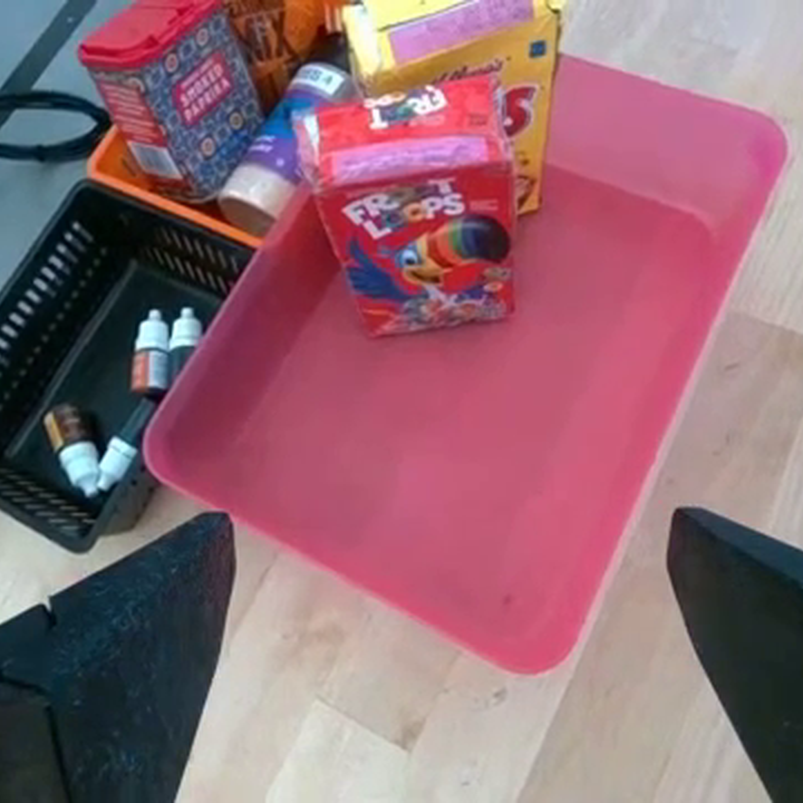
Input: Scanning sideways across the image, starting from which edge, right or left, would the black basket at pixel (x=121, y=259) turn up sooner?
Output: left
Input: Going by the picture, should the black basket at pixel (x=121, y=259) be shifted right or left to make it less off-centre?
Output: right
